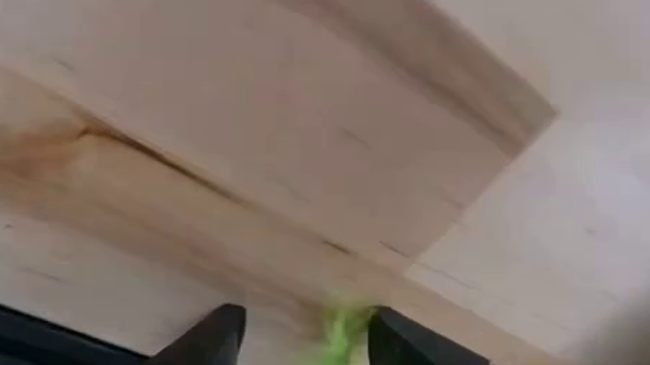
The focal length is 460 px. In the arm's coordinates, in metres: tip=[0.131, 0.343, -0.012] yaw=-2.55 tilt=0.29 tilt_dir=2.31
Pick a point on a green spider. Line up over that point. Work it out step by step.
Green spider: at (338, 348)
Where the gripper would land: (309, 324)
Error right in the image: about 0.008 m
Error up in the image: about -0.008 m
Image right, in the arm's axes = (cos(yaw), sin(yaw)) = (cos(-2.55), sin(-2.55)) = (-0.830, -0.558)
Image up, in the arm's axes = (-sin(yaw), cos(yaw)) = (0.558, -0.830)
Move = error right * image right + error up * image up = 0.008 * (-0.830, -0.558) + (-0.008) * (0.558, -0.830) = (-0.011, 0.002) m
New position = tip + move = (0.131, 0.343) + (-0.011, 0.002) = (0.120, 0.345) m
Distance to move = sqrt((-0.011)^2 + 0.002^2) = 0.011 m
Already lined up (within 0.02 m)? 0.011 < 0.02, so yes
